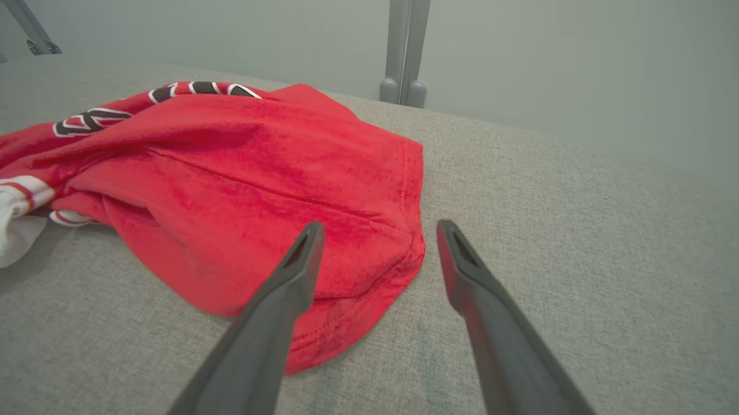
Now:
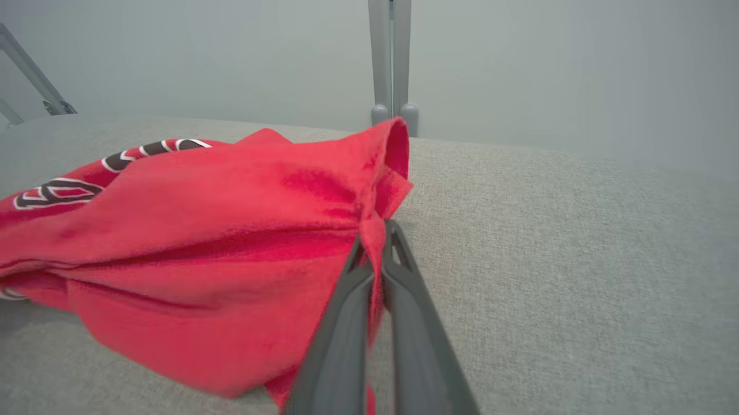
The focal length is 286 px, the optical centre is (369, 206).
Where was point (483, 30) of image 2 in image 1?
[499, 16]
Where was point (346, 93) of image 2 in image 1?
[356, 64]
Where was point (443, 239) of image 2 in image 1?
[470, 199]
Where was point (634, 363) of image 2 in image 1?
[626, 305]
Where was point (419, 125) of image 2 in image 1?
[424, 104]
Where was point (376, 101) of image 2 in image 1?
[386, 75]
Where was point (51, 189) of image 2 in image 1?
[94, 118]
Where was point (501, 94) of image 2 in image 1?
[507, 82]
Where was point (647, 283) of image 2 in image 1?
[637, 248]
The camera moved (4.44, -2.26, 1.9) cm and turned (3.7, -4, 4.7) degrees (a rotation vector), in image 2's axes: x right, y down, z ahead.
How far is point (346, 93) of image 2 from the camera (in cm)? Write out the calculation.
Match in image 1: (356, 64)
Lens distortion: small
With the camera's turn undone = (356, 64) rotated by (-3.7, 4, -4.7) degrees = (366, 87)
Shift in x = 366 - 346 = 20 px
Pixels from centre = 366 - 369 = -3 px
Depth = (focal length · move right - pixels from centre · move ahead) / shift = (286 · 4.44 - (-3) · 1.9) / 20 = (1269.84 - (-5.7)) / 20 = 1275.54 / 20 = 63.8 cm
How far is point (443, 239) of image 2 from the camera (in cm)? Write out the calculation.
Match in image 1: (470, 199)
Lens distortion: small
With the camera's turn undone = (470, 199) rotated by (-3.7, 4, -4.7) degrees = (493, 208)
Shift in x = 493 - 443 = 50 px
Pixels from centre = 493 - 369 = 124 px
Depth = (focal length · move right - pixels from centre · move ahead) / shift = (286 · 4.44 - 124 · 1.9) / 50 = (1269.84 - 235.6) / 50 = 1034.24 / 50 = 20.7 cm
